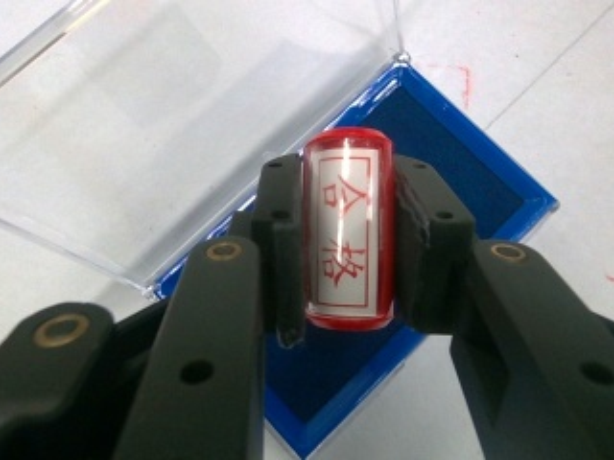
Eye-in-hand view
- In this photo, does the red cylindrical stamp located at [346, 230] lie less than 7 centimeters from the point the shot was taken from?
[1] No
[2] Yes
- 1
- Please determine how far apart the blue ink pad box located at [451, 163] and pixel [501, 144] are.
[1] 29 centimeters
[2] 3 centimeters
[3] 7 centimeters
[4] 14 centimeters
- 2
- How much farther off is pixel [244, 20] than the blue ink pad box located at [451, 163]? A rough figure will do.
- 3 centimeters.
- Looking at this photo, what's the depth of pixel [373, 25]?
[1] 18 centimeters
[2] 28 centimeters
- 1
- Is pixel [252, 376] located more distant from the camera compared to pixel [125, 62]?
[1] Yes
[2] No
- 2
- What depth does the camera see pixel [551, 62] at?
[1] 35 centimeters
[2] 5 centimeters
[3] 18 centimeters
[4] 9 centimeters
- 3
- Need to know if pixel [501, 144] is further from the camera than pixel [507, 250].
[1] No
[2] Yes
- 2
